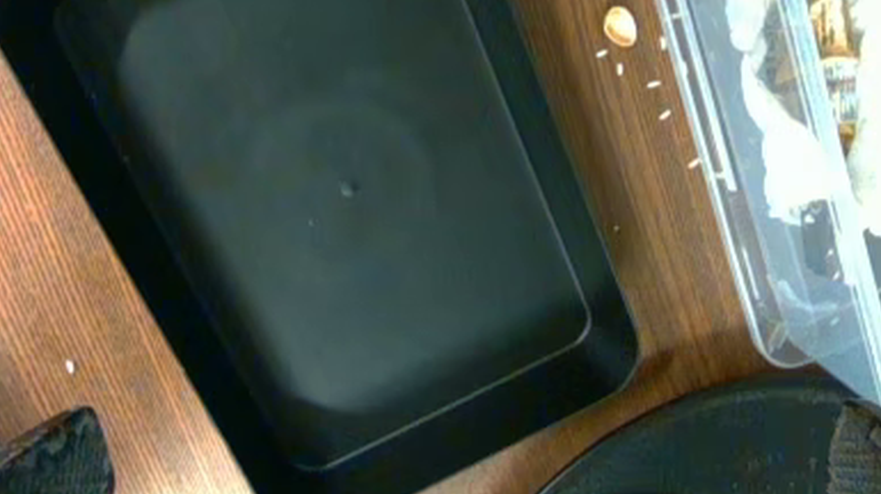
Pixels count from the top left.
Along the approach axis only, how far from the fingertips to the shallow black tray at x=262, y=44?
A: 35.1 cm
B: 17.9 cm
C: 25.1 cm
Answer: C
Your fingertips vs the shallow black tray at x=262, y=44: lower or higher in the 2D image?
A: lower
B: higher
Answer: A
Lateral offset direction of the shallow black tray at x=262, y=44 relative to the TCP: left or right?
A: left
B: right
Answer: A
